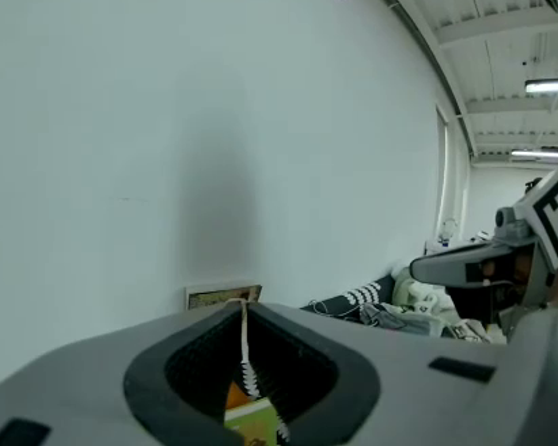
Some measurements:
I wonder if the point at (405, 178) is further away from the camera than the point at (147, 167). True or false?
true
How much more depth does the point at (337, 212) have than the point at (171, 218) (inches)?
approx. 15 inches
Given the point at (141, 182) and the point at (414, 159), return the one closer to the camera.
the point at (141, 182)
What's the depth to the point at (151, 286) (inches)?
approx. 17 inches
